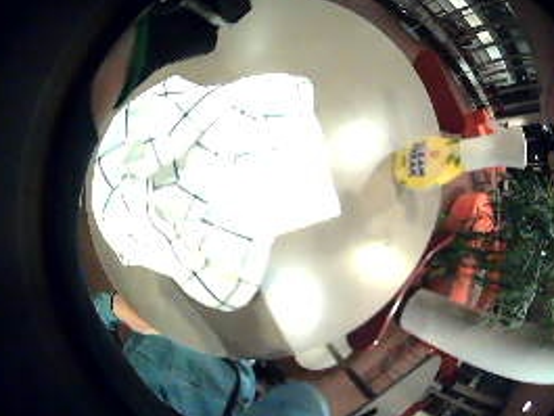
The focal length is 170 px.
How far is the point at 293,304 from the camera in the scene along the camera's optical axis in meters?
0.27

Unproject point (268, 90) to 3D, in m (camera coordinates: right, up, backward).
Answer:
(-0.027, 0.189, -0.241)

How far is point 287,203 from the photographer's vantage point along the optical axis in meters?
0.26

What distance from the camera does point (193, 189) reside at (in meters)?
0.24

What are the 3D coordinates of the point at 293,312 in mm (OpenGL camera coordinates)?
(18, -187, -273)

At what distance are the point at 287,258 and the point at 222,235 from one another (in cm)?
10.7

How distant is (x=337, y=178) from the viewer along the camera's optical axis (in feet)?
0.90

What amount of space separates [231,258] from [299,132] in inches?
8.63

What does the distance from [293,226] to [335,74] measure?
0.32m

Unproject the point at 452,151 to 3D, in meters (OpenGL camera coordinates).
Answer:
(0.252, 0.087, -0.148)

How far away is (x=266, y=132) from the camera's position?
0.824ft

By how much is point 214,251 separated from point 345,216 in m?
0.22

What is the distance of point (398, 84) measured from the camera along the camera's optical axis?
284mm

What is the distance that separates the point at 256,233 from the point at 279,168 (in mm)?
102

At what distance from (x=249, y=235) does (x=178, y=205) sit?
11.7cm

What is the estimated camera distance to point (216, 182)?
24.4cm

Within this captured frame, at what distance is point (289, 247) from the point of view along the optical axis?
0.27 m

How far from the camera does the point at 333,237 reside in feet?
0.91
